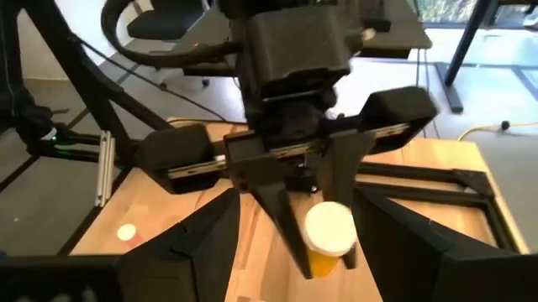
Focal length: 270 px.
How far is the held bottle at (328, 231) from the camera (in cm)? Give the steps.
Physical span ≈ 3.3 cm
Endpoints: (321, 202), (336, 263)
Apparent span = √((336 − 321)² + (263 − 202)²) = 63 px
Distance = focal length × physical span / apparent span = 270 × 3.3 / 63 = 14.1 cm
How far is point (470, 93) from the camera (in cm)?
214.0
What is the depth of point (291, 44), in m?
0.12
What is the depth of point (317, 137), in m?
0.17
